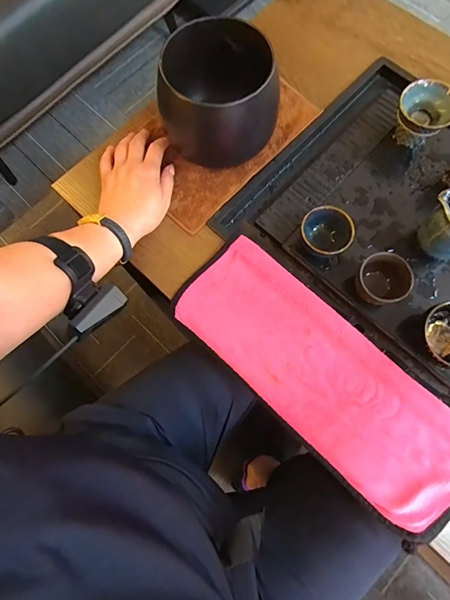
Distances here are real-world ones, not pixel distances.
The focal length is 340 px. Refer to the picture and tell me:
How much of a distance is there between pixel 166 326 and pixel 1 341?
69.5 centimetres

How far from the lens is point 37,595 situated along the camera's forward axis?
159mm

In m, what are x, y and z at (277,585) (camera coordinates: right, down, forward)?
(0.064, 0.348, 0.415)

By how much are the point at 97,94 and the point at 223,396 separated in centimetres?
122.8

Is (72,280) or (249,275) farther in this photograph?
(249,275)

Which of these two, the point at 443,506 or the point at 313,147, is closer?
the point at 443,506

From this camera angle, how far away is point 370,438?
381mm

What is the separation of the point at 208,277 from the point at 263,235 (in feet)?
0.344

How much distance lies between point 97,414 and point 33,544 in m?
0.271

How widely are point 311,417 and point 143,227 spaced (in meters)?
0.302

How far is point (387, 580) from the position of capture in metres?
0.806

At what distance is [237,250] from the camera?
43.7 cm

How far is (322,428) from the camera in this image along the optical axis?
15.01 inches

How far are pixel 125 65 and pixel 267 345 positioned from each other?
1.257 metres

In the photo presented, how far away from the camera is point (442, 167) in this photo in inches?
18.78

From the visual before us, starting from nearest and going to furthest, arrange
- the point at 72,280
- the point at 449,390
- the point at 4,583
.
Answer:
the point at 4,583 < the point at 72,280 < the point at 449,390

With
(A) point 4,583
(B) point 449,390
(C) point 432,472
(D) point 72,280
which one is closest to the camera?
(A) point 4,583

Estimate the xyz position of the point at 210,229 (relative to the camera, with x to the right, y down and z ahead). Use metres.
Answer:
(-0.020, -0.094, 0.454)

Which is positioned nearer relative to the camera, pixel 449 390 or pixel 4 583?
pixel 4 583

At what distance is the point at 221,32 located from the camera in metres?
0.418

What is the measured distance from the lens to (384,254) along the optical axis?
404mm

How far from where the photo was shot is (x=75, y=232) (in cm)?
37.9

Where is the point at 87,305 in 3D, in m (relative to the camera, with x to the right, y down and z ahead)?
(-0.143, 0.005, 0.353)
